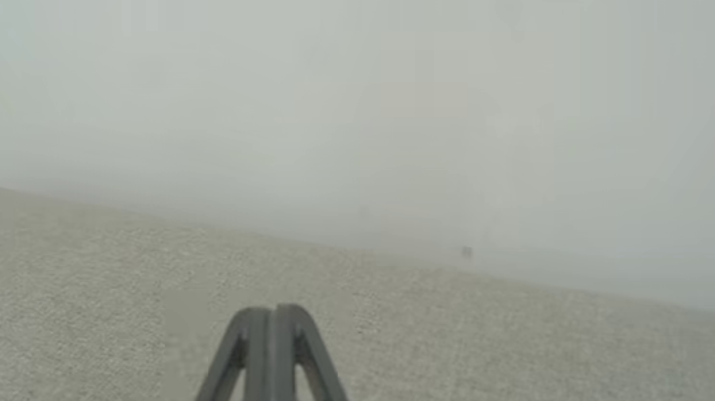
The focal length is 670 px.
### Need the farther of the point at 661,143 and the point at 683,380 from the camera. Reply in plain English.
The point at 661,143 is more distant.

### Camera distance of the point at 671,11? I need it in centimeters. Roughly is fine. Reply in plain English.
Approximately 44 cm.

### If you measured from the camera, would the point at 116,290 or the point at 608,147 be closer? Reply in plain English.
Closer: the point at 116,290

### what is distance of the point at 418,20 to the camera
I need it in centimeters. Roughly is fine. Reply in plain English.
Its depth is about 49 cm.

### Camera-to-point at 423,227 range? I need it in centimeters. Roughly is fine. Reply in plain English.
56 cm, roughly.

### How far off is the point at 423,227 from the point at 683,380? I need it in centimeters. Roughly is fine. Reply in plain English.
That's roughly 29 cm.

